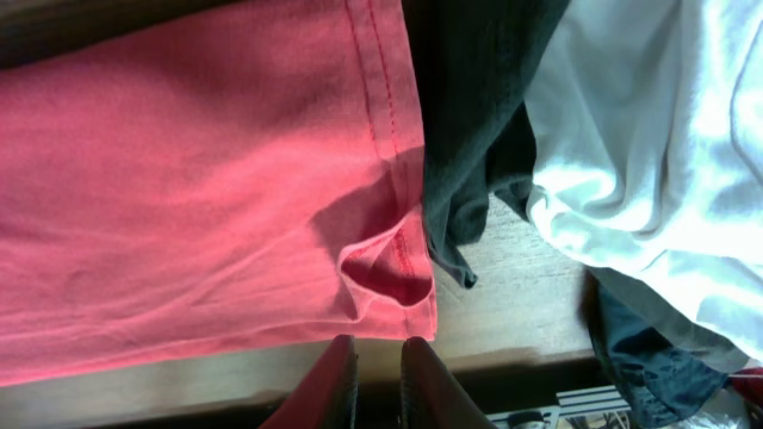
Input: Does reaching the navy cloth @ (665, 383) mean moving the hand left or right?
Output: Right
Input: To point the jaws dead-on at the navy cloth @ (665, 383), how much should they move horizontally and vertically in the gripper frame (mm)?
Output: Right 166 mm; down 111 mm
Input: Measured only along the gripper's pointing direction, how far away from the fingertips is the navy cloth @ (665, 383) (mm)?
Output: 90 mm
